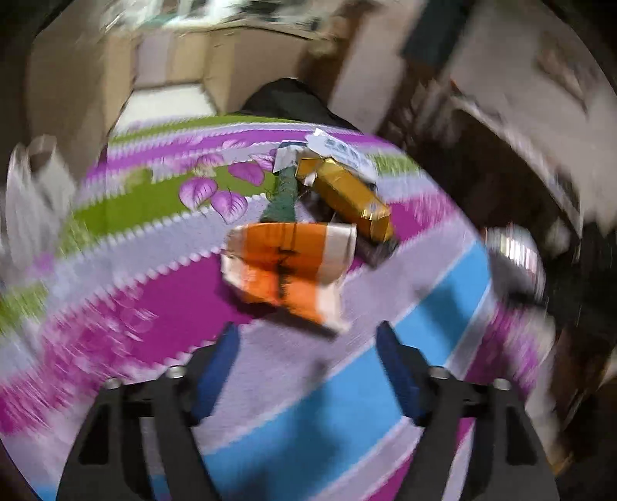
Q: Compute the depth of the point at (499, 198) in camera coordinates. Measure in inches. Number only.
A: 40.3
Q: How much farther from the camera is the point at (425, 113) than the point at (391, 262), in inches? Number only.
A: 51.9
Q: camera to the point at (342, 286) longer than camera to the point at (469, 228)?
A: Nope.
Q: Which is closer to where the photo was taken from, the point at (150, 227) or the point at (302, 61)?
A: point at (150, 227)
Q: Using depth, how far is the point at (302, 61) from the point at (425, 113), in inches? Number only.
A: 44.2
